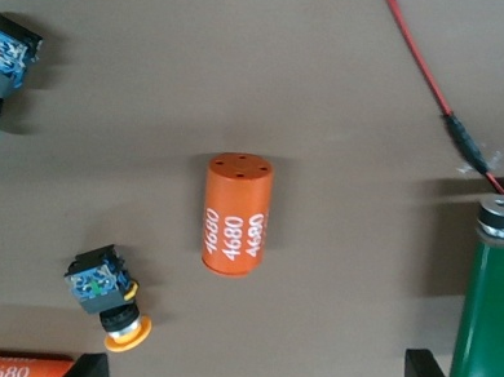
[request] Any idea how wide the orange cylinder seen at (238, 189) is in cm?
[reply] around 4.3cm
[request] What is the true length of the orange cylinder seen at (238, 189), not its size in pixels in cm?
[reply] around 8.7cm
